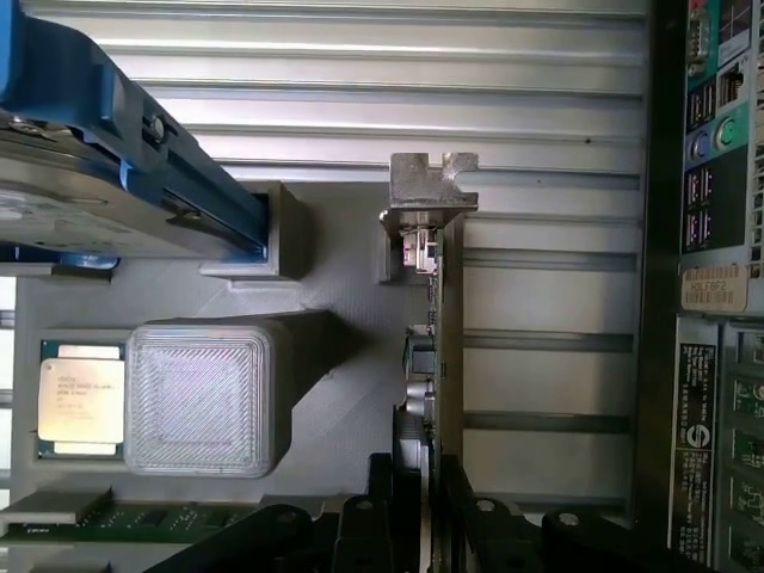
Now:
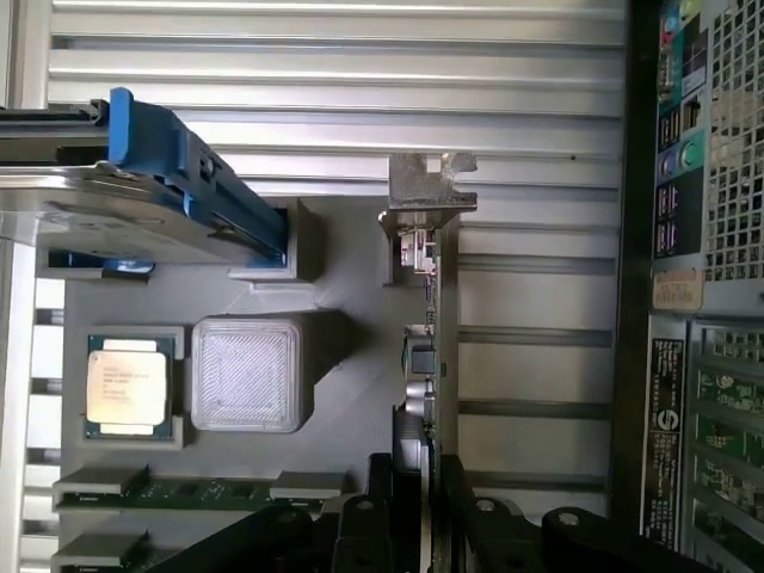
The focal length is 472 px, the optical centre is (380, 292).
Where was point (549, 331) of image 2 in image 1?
[563, 334]
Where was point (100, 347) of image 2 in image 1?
[55, 355]
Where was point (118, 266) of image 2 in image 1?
[78, 262]
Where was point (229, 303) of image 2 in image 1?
[204, 304]
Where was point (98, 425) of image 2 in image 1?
[51, 444]
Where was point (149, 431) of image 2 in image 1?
[111, 450]
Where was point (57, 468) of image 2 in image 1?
[7, 492]
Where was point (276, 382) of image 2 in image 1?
[237, 410]
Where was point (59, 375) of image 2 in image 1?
[9, 385]
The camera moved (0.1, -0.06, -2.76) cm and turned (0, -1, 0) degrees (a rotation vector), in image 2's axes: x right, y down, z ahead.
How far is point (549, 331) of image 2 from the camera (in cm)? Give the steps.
Same point in image 1: (563, 334)
Lens distortion: small
With the camera's turn undone = (563, 334) rotated by (0, 1, 0) degrees = (573, 334)
Disparity in x = 573 - 549 = 24 px
Pixels from centre = 573 - 380 = 193 px
Depth = (focal length * move right - pixels from centre * move ahead) / disparity = (472 * 0.1 - 193 * (-2.76)) / 24 = (47.2 - (-532.68)) / 24 = 579.88 / 24 = 24.2 cm
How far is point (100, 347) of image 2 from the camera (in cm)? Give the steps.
Same point in image 1: (55, 355)
Lens distortion: small
With the camera's turn undone = (55, 355) rotated by (0, 1, 0) degrees = (67, 354)
Disparity in x = 67 - 100 = -33 px
Pixels from centre = 67 - 380 = -313 px
Depth = (focal length * move right - pixels from centre * move ahead) / disparity = (472 * 0.1 - (-313) * (-2.76)) / (-33) = (47.2 - 863.88) / (-33) = -816.68 / (-33) = 24.7 cm
